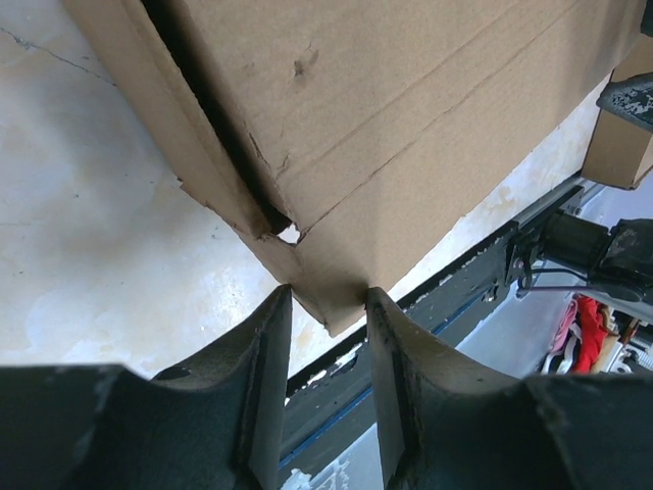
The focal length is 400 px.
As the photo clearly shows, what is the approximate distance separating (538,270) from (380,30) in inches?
18.69

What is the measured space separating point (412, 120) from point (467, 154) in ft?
0.138

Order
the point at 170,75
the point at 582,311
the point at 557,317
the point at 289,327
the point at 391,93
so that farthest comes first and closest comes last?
the point at 582,311
the point at 557,317
the point at 289,327
the point at 391,93
the point at 170,75

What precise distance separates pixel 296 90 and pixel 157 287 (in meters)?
0.118

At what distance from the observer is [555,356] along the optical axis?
0.962 m

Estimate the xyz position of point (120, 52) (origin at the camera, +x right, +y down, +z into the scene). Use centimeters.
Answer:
(-5.6, -5.1, 10.4)

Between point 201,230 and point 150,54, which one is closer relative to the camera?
point 150,54

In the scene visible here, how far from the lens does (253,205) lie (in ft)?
0.373

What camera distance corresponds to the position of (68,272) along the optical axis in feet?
0.477

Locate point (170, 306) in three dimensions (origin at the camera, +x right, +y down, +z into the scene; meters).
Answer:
(-0.074, 0.028, 0.182)

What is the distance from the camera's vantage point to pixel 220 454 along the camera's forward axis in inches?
2.37

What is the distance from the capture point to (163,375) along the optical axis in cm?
7.2

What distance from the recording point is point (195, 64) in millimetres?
84

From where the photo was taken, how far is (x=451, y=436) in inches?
2.10

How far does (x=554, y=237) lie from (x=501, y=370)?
291 mm

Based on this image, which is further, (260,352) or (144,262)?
(144,262)

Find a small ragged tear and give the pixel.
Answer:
(289,233)

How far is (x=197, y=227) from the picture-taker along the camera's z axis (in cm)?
17.5
